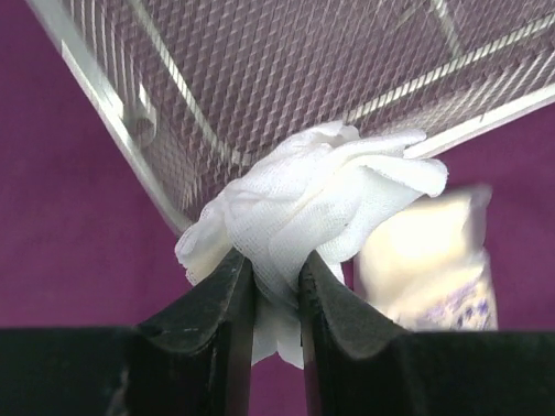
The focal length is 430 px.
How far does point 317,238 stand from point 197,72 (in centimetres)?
17.2

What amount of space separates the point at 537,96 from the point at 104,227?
0.872 feet

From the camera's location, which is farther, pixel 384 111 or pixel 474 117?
pixel 384 111

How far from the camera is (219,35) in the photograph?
25.1cm

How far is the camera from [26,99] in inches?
10.47

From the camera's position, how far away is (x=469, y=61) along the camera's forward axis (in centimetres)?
24.8

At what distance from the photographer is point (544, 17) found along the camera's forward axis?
238mm

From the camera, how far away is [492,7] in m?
0.24

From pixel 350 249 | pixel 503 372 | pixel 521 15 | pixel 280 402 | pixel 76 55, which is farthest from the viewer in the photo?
pixel 280 402

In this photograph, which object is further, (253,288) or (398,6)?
(398,6)

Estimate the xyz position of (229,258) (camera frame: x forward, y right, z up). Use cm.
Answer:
(12.0, -1.3, -1.4)

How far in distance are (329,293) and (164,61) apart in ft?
0.68

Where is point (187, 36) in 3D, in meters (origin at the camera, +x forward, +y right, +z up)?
(0.252, -0.053, 0.101)

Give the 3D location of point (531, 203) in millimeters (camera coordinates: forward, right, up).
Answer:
(278, 166, 3)

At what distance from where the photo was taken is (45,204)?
0.949 ft

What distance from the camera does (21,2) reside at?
24.7 centimetres

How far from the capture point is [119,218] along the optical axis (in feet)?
0.96

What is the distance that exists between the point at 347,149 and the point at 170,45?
0.557 feet

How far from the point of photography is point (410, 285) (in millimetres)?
273

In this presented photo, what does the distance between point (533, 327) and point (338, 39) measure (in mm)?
247

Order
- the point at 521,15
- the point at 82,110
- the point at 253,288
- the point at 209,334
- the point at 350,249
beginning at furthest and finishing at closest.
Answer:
the point at 82,110, the point at 521,15, the point at 350,249, the point at 253,288, the point at 209,334

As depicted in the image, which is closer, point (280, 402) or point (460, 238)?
point (460, 238)

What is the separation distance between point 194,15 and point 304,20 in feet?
0.21
